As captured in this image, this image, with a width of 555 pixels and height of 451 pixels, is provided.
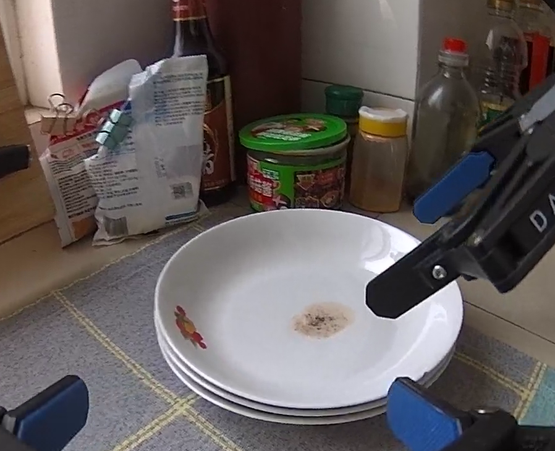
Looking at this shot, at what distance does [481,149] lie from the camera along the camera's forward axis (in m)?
0.24

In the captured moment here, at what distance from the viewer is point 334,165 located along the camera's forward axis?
417mm

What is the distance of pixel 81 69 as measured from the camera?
0.42 m

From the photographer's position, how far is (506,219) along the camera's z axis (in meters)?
0.12

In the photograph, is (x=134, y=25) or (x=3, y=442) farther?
(x=134, y=25)

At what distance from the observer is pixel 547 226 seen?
0.12 metres

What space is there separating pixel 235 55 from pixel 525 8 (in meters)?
0.36

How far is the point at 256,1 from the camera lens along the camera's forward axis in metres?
0.43

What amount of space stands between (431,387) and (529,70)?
0.41 metres

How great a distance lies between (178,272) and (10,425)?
0.20m

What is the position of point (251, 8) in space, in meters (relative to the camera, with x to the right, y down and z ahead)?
(-0.022, -0.220, 0.429)

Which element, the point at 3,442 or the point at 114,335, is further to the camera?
the point at 114,335

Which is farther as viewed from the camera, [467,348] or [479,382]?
[467,348]

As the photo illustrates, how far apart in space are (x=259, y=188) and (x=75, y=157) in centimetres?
17.4

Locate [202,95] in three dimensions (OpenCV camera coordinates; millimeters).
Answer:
(-65, -117, 397)

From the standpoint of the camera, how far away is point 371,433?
224mm

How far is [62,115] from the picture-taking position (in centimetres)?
38.5
